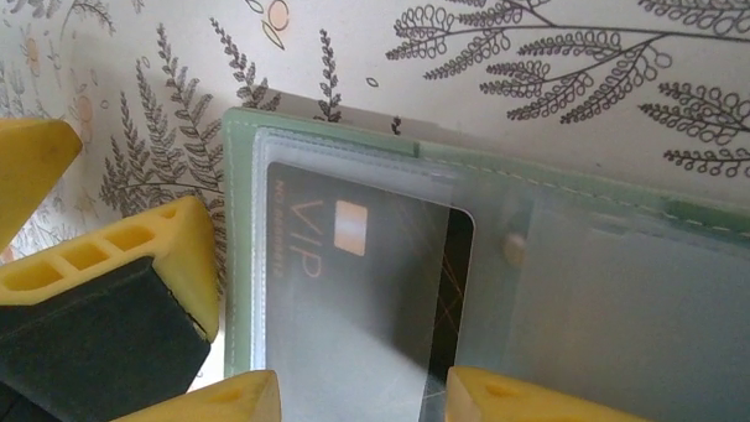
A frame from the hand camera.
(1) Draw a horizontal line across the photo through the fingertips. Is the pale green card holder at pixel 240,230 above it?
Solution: yes
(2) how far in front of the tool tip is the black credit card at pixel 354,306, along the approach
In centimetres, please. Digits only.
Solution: 2.6
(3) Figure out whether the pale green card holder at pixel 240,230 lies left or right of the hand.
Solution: left
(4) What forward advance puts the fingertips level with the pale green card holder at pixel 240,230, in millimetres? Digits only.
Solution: 53
